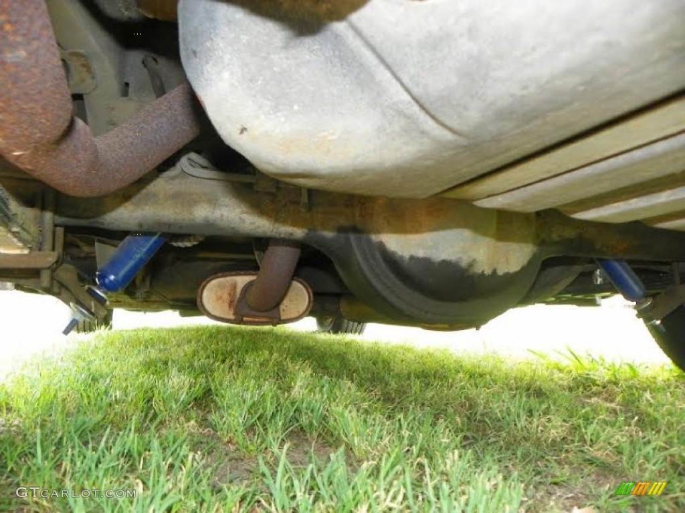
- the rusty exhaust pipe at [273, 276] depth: 123.9 centimeters
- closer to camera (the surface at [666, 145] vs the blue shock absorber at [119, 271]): the surface at [666, 145]
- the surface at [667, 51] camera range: 62.0 centimeters
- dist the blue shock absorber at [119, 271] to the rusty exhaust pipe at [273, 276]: 30.5 centimeters
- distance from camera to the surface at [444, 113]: 69.3 centimeters
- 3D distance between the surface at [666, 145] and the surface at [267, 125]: 51.0 centimeters
